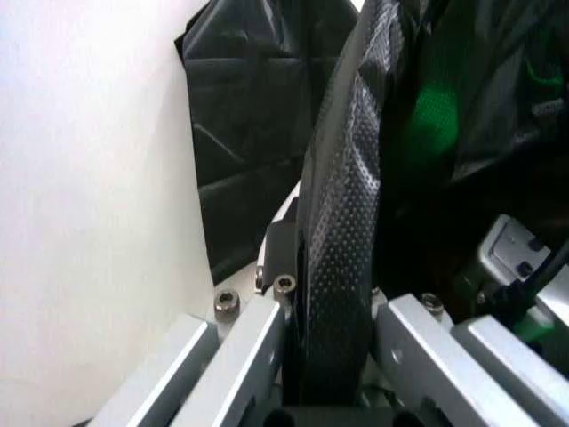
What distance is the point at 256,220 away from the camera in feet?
1.458

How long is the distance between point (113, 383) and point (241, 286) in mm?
222

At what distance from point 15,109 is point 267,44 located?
0.998ft

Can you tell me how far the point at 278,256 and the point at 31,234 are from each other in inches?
15.43

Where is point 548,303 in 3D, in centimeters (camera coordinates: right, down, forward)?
(13.0, 3.2, 13.9)

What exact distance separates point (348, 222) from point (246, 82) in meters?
0.350

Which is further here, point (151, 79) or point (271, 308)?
point (151, 79)

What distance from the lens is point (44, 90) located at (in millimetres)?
331

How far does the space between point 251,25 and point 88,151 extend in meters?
0.243

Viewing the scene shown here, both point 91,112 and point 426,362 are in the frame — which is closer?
point 426,362

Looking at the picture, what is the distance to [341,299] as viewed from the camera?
0.080 meters

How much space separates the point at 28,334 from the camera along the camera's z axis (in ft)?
1.239

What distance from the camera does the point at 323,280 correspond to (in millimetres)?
80

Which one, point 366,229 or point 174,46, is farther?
point 174,46

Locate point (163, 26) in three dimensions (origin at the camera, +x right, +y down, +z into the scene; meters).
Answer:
(-0.152, -0.182, 0.367)

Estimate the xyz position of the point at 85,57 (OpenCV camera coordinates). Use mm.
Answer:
(-234, -142, 340)

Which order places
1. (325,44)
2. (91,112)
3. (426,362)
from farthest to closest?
(325,44), (91,112), (426,362)

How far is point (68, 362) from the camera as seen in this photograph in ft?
1.333

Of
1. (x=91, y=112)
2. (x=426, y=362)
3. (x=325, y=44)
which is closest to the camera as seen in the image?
(x=426, y=362)

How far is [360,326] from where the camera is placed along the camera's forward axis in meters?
0.081

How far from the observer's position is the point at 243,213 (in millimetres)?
430

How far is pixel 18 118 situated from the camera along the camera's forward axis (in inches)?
12.85

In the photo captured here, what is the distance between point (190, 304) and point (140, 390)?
42.5 cm
